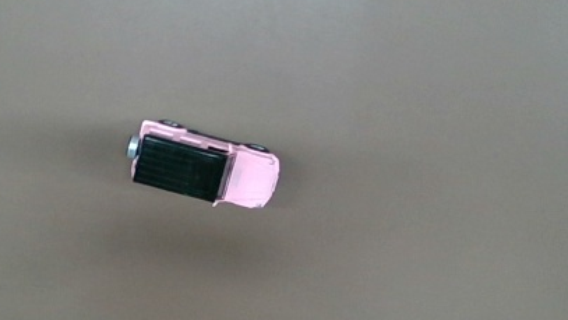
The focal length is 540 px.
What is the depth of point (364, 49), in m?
0.477
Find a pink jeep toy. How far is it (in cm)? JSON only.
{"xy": [182, 160], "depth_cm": 44.2}
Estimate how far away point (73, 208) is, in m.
0.508
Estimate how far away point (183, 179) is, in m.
0.448
